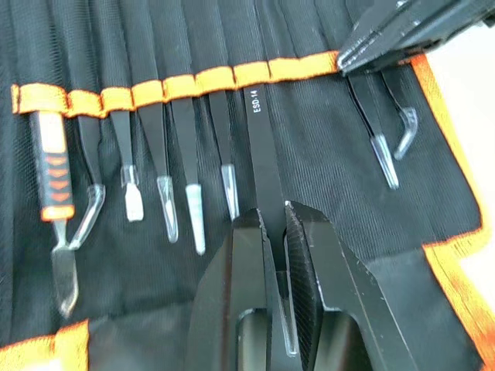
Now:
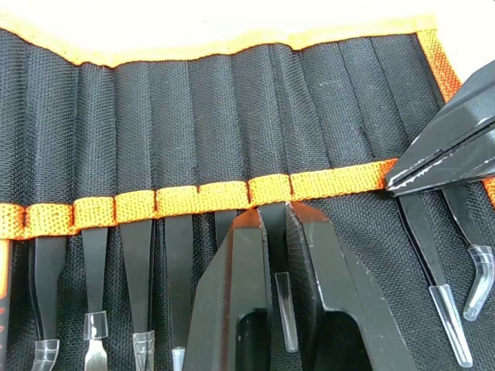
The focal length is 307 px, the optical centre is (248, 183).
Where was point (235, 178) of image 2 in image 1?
[221, 66]
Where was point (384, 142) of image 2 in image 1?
[337, 39]
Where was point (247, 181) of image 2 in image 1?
[230, 68]
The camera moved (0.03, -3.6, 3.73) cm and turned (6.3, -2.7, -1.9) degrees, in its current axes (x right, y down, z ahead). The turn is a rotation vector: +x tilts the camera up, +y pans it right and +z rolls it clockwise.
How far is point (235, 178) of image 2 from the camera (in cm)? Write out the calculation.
Match in image 1: (221, 66)
Lens distortion: small
Corrected for the turn = (221, 66) rotated by (-6.3, 2.7, 1.9) degrees = (239, 103)
Shift in y = 103 - 178 = -75 px
Pixels from centre = 103 - 183 = -80 px
Depth = (focal length × move down - pixels from centre × move ahead) / shift = (307 × (-3.6) - (-80) × 3.73) / (-75) = (-1105.2 - (-298.4)) / (-75) = -806.8 / (-75) = 10.8 cm
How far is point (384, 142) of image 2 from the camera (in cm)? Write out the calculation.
Match in image 1: (337, 39)
Lens distortion: small
Corrected for the turn = (337, 39) rotated by (-6.3, 2.7, 1.9) degrees = (353, 80)
Shift in y = 80 - 142 = -62 px
Pixels from centre = 80 - 183 = -103 px
Depth = (focal length × move down - pixels from centre × move ahead) / shift = (307 × (-3.6) - (-103) × 3.73) / (-62) = (-1105.2 - (-384.19)) / (-62) = -721.01 / (-62) = 11.6 cm
